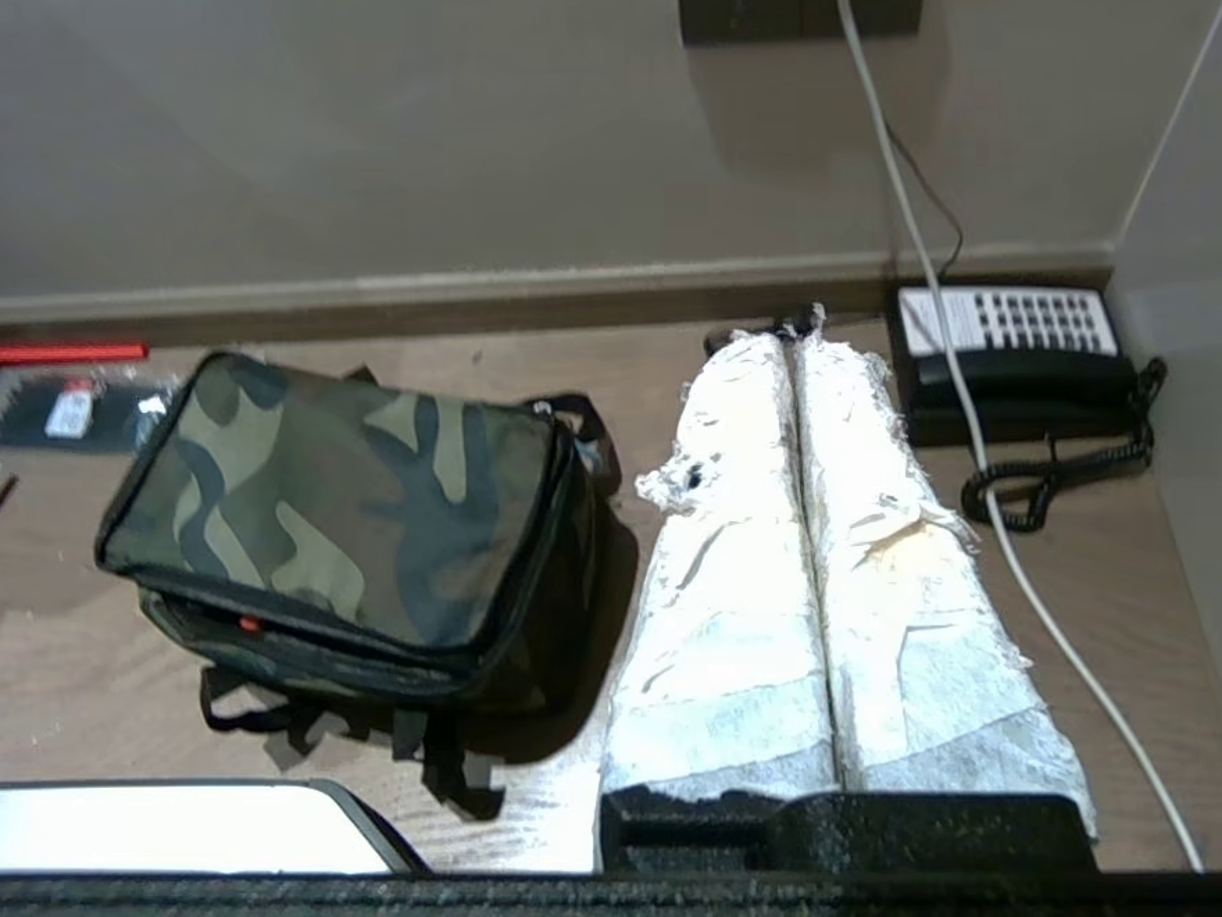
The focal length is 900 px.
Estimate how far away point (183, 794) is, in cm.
46.5
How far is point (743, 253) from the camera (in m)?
0.872
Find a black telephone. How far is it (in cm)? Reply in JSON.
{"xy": [1057, 384], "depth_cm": 80.1}
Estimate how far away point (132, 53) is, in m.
0.680
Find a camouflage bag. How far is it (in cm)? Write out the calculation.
Location: (347, 532)
Edges: (95, 546), (587, 606)
Size in the image = √((587 − 95)² + (606 − 546)²) = 496 px
Actual size ≈ 35.9 cm
Depth = focal length × actual size / size in the image = 900 × 35.9 / 496 = 65.1 cm
